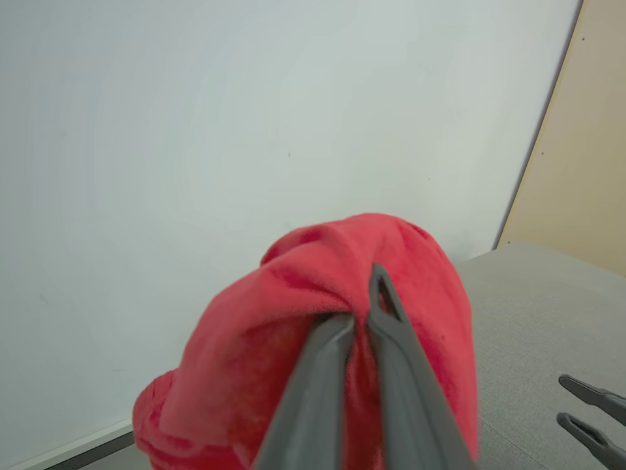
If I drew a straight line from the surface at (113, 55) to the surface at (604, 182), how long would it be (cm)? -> 178.0 cm
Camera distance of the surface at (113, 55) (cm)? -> 46.0 cm
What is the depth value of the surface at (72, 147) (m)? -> 0.468 m
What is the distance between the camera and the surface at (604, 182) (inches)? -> 50.1 in
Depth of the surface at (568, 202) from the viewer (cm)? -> 137.2 cm
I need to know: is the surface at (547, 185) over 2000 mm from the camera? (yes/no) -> no
